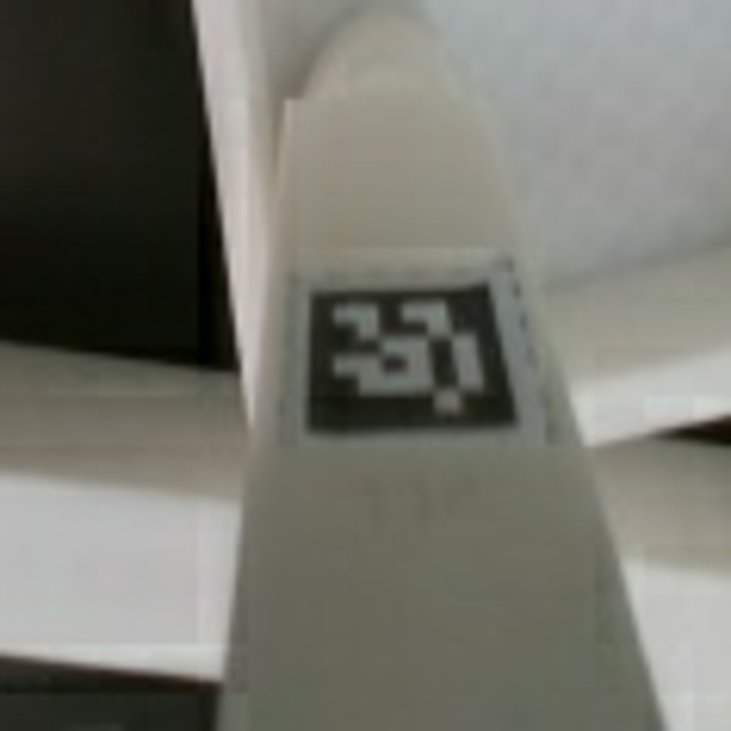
the point at (x=3, y=133) camera depth	18.1 cm
deeper object, the point at (x=405, y=622) vs the point at (x=27, y=380)	the point at (x=27, y=380)
sensor-to-point at (x=467, y=523) distance	7.9 cm
the point at (x=170, y=188) camera distance	18.3 cm
the point at (x=628, y=473)/the point at (x=411, y=535) closer to camera	the point at (x=411, y=535)
the point at (x=628, y=473) to the point at (x=467, y=523) straight line	11.4 cm
